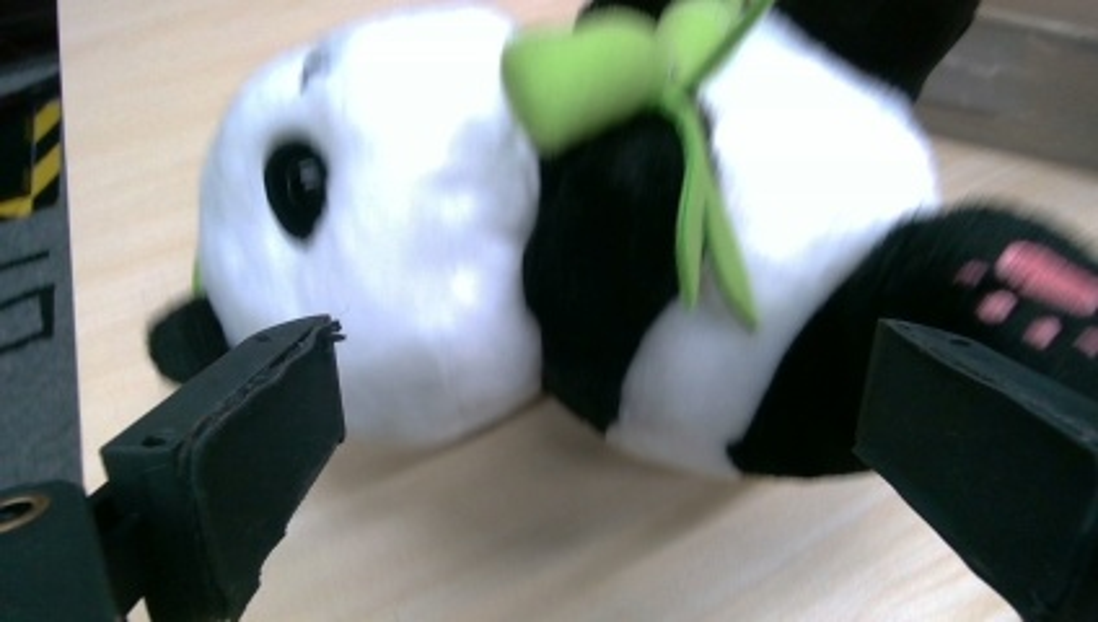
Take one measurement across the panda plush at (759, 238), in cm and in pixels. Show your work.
Actual span: about 20.4 cm
Opposite edges: (200, 238), (1068, 238)
Span in the image = 1068 - 200 = 868 px
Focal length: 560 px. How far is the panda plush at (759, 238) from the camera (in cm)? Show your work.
Distance = focal length * actual span / span in the image = 560 * 20.4 / 868 = 13.2 cm
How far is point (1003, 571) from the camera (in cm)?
6.4
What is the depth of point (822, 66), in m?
0.141
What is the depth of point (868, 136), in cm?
12.8
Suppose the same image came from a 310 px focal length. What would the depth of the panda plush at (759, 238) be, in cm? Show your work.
Distance = focal length * actual span / span in the image = 310 * 20.4 / 868 = 7.3 cm
